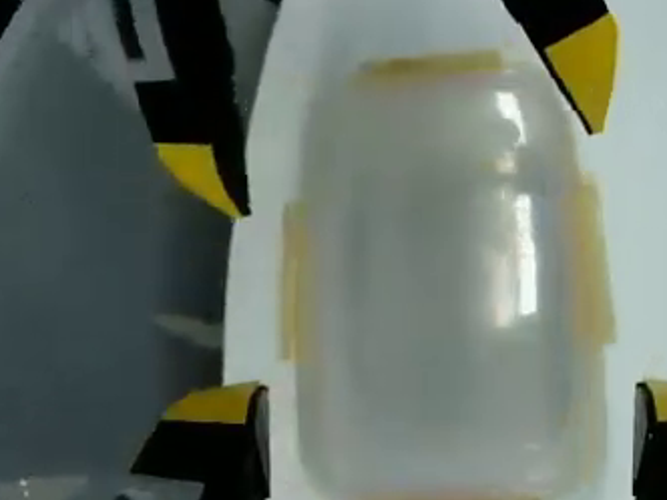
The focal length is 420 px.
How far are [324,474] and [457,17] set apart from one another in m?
0.30

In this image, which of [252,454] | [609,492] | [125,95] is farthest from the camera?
[125,95]

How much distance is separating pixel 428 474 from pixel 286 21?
0.32 meters

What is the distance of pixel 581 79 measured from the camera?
8.4cm

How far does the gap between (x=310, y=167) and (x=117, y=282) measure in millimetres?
142

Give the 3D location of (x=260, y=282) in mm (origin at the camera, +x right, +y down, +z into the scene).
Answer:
(-44, 20, 252)

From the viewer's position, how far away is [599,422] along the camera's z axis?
6.63 inches

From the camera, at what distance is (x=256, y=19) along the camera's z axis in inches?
12.05

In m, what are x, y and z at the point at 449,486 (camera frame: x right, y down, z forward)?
(0.051, 0.125, 0.191)

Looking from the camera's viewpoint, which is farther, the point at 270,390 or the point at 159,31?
the point at 270,390

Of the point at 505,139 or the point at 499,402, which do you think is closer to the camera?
the point at 499,402

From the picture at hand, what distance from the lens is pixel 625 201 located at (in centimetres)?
18.3

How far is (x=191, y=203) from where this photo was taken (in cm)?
28.2

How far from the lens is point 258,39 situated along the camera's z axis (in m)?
0.31

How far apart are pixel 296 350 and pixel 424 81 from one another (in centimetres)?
17.7

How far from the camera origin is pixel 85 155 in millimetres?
221

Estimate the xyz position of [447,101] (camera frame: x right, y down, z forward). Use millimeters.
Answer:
(65, -87, 232)

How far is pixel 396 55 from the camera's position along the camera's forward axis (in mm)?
252

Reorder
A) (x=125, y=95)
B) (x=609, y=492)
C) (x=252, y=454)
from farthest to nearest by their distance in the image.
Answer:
(x=125, y=95) > (x=609, y=492) > (x=252, y=454)

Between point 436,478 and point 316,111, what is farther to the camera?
point 316,111

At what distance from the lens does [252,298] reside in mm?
252

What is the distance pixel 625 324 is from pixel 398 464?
0.14 meters

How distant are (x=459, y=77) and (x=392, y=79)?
42 mm
